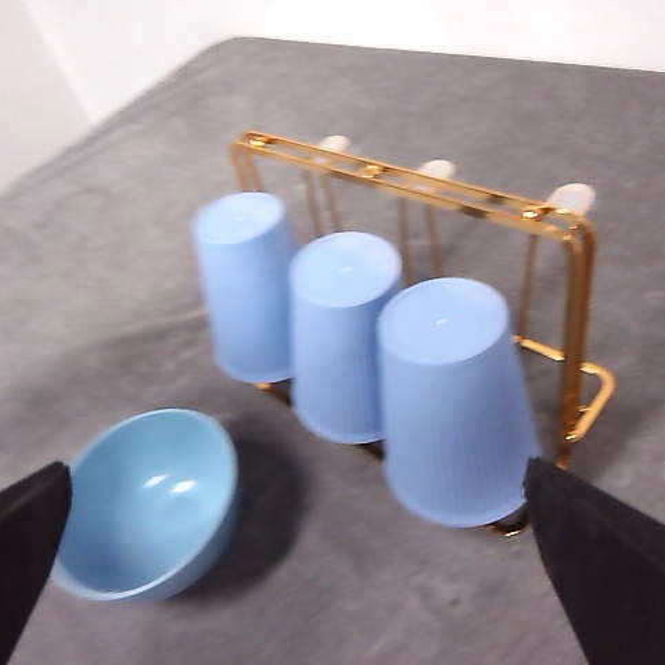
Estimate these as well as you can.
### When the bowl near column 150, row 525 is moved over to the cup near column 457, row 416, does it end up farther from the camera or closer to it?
Closer.

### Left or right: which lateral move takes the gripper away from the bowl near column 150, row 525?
Right.

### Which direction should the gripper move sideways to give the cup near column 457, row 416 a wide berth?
Left.

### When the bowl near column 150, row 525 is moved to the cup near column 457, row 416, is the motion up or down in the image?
Up.

